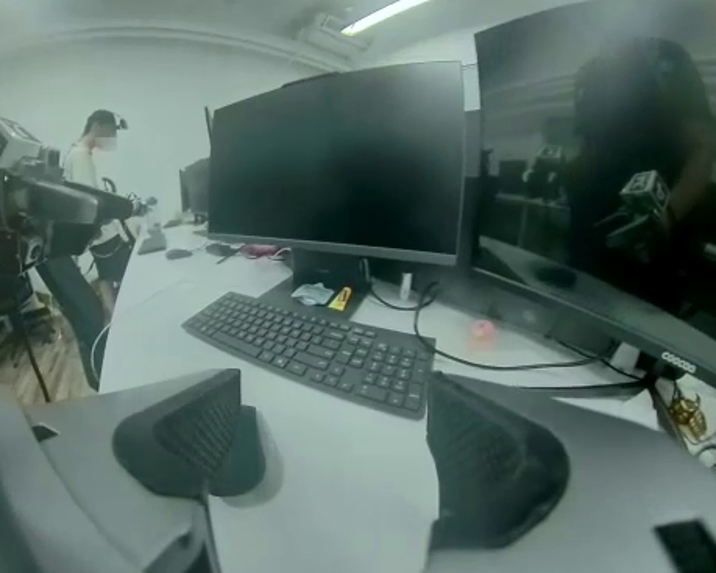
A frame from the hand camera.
How far does the camera sit from the mouse seen at <239, 450>?
A: 0.20 m B: 0.12 m
A

Point <228, 147> closer than 0.6 m to the lens?
A: Yes B: No
A

Please report the distance between the lens and point <155, 130>.
A: 2.76 m B: 0.56 m C: 0.95 m D: 1.62 m
D

What distance is point <336, 392> from the camera at?
A: 0.47 m B: 0.80 m C: 0.28 m D: 1.37 m
C

Say which is more distant from the camera: point <498, 253> or point <250, 267>.
A: point <498, 253> B: point <250, 267>
B

Point <343, 142> and point <208, 89>: which one is nearer to the camera?
A: point <208, 89> B: point <343, 142>
B

